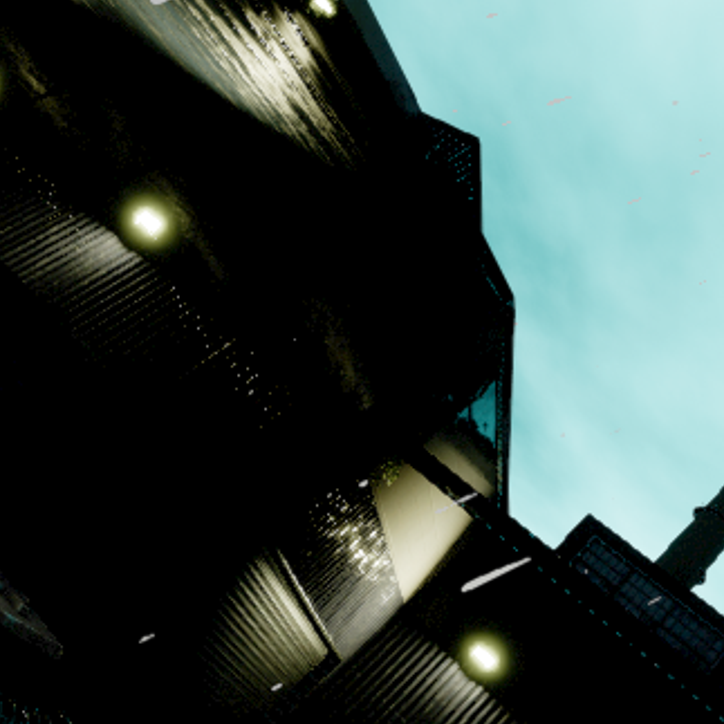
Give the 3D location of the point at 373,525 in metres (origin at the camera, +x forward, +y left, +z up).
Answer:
(10.39, -0.20, -2.45)

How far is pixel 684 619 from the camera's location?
48.5ft

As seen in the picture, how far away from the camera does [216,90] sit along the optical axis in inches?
444

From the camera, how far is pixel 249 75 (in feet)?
29.9

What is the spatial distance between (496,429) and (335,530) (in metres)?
3.37

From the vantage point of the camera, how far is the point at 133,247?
36.1 ft

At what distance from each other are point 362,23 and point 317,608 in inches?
308

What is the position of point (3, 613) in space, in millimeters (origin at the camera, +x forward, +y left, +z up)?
(5200, 2418, -1774)

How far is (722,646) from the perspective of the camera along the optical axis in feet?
46.7

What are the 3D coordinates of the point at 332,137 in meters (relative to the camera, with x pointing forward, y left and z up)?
(8.69, 0.23, 2.40)

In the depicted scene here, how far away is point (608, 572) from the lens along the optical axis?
15.8m

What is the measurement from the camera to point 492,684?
38.5 ft

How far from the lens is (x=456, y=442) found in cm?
1082

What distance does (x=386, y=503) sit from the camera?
10.3 metres
